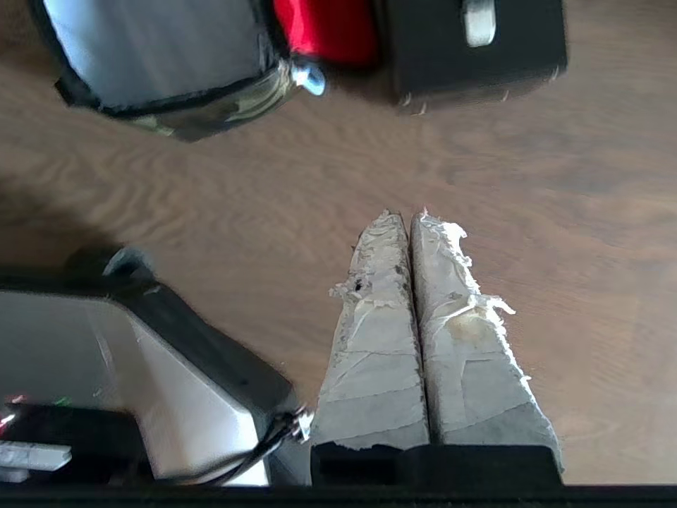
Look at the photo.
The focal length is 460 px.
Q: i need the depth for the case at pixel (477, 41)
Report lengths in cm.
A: 41.6 centimetres
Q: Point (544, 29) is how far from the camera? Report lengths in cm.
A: 40.9 centimetres
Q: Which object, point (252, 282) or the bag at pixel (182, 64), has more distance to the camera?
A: point (252, 282)
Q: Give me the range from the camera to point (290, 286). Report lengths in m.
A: 0.619 metres
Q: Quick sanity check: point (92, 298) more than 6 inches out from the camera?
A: yes
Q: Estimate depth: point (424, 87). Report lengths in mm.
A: 430 millimetres
